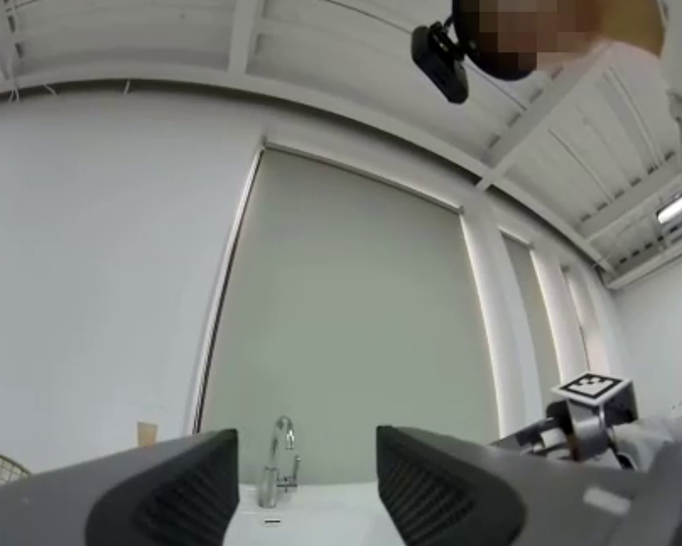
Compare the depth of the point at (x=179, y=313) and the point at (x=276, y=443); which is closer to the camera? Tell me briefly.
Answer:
I'd say the point at (x=276, y=443).
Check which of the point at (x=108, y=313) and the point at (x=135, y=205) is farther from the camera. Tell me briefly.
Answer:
The point at (x=135, y=205) is deeper.
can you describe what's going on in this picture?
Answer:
it's a wide, low view of a bright white room with tall windows covered by pale shades and an exposed beam ceiling. a white basin with a shiny metal tap sits at the bottom between two dark gripper fingers. there's also a black device near the top and a gadget with a black and white square marker on the right.
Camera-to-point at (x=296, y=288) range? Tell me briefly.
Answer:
That's 110.3 centimeters.
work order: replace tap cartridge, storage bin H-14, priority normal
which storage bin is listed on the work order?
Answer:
bin H-14
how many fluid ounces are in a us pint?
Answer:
there are 16 fluid ounces in a us pint.
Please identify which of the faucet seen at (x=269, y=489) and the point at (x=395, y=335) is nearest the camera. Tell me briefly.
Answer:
That's the faucet seen at (x=269, y=489).
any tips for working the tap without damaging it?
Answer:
push the lever gently, don't yank the spout
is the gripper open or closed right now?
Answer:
it's open, with a clear gap between the two fingers.
